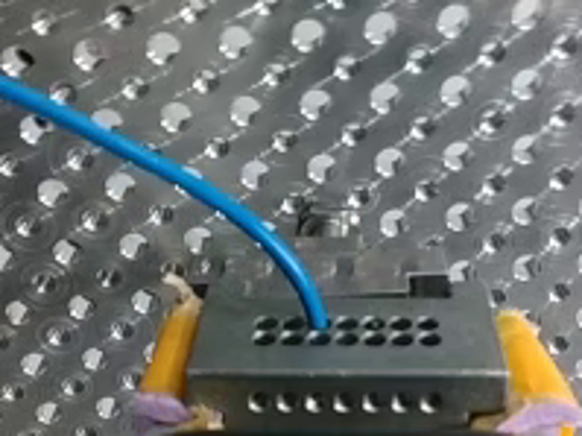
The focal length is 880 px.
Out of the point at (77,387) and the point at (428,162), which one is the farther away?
the point at (77,387)
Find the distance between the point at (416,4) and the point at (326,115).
4.0 centimetres
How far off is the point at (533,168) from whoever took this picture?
25.4 centimetres
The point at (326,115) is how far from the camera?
25.0 centimetres
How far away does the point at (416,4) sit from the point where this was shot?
23.4 centimetres
